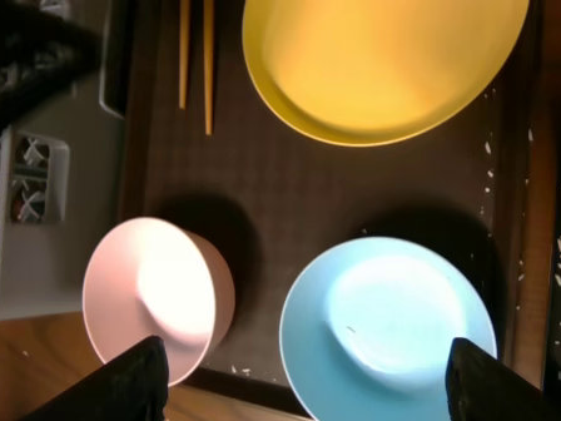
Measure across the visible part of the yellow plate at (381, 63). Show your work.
True span ≈ 16.3 cm
Edges: (249, 73), (497, 73)
Span in pixels = 497 - 249 = 248 px
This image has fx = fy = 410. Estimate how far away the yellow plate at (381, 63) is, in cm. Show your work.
Depth = focal length * true span / span in pixels = 410 * 16.3 / 248 = 26.9 cm
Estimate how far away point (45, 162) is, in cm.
30.0
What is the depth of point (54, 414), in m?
0.063
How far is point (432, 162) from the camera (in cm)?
26.2
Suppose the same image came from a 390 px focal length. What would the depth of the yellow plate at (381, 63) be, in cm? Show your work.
Depth = focal length * true span / span in pixels = 390 * 16.3 / 248 = 25.6 cm
